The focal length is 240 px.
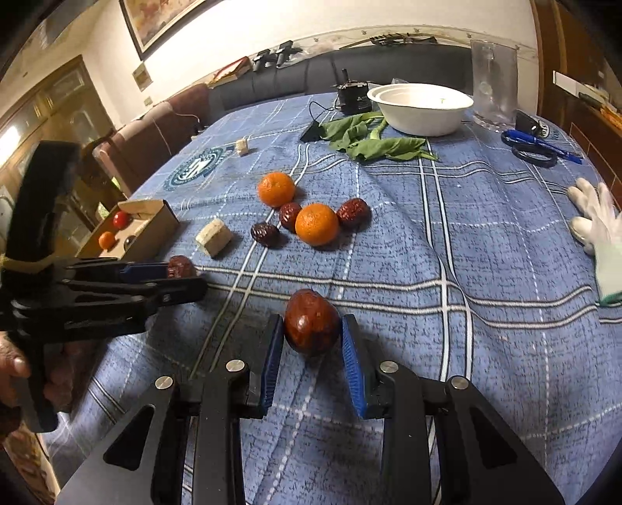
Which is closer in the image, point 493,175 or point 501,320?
point 501,320

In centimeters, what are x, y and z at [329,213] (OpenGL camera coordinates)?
(1.4, 3.2, -16.7)

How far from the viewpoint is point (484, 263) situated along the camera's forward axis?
132 millimetres

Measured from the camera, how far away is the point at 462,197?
6.77 inches

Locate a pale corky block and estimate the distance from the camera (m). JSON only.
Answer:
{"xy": [214, 237], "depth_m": 0.193}

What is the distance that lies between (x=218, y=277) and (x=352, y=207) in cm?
12.2

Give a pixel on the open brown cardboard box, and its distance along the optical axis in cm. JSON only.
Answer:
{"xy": [155, 229], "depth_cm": 23.0}

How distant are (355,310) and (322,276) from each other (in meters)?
0.04

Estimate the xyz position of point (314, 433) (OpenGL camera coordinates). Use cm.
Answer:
(0.3, -9.0, -10.0)

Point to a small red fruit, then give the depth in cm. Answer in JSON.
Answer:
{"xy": [120, 219], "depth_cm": 31.0}

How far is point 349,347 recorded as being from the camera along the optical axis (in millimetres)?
95

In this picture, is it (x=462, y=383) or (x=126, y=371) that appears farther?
(x=126, y=371)

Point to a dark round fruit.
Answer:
(130, 241)

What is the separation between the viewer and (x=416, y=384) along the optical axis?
0.06 m

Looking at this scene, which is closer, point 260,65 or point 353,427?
point 353,427

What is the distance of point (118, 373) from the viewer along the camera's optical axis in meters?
0.15

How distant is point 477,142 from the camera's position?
0.720 ft

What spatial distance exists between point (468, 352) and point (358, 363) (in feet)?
0.22

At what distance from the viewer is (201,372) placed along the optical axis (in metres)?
0.14

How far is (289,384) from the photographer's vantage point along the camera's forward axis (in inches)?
4.77

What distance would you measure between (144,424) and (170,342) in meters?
0.13
